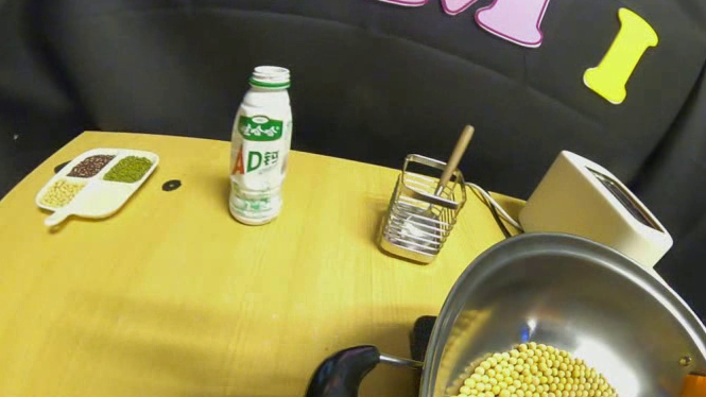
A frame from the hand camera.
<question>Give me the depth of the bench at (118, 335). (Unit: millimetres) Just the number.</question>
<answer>229</answer>
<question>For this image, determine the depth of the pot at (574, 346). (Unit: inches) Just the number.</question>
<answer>8.2</answer>
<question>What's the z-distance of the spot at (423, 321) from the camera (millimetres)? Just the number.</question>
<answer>258</answer>
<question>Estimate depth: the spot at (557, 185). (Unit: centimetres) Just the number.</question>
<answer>45.9</answer>
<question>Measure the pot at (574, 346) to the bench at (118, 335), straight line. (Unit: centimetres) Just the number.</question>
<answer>39.9</answer>
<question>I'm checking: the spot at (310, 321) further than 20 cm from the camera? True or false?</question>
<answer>True</answer>
